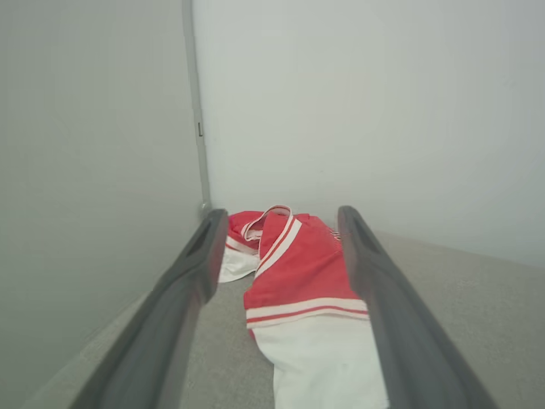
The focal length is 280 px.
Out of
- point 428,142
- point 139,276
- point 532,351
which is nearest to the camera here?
point 532,351

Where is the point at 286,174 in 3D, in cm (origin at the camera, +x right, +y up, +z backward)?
(3.7, 7.7, -70.5)

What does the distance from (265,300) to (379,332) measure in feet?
0.717

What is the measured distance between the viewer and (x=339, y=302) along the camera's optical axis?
0.272m

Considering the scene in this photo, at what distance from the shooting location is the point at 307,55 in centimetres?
57.5

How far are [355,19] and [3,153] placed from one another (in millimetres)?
622

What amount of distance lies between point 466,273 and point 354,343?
8.87 inches

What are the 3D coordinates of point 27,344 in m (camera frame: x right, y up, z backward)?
(-0.409, -0.234, -0.480)

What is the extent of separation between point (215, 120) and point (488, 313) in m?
0.692

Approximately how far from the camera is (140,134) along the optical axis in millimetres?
602

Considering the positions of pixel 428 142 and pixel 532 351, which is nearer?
pixel 532 351

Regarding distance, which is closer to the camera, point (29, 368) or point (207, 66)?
point (29, 368)

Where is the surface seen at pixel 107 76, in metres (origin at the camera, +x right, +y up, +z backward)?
(-0.302, 0.233, -0.515)

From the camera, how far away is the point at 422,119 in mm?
519

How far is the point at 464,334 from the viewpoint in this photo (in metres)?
0.268

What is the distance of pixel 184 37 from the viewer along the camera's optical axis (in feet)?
2.133

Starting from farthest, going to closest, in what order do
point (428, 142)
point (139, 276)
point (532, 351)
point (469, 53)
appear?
point (139, 276) > point (428, 142) > point (469, 53) > point (532, 351)

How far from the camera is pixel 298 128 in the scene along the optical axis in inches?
25.40

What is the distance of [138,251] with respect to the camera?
25.89 inches

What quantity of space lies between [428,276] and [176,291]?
1.220ft

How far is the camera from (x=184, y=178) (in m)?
0.743

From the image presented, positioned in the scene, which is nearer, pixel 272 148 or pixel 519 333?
pixel 519 333

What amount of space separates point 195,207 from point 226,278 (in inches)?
18.53
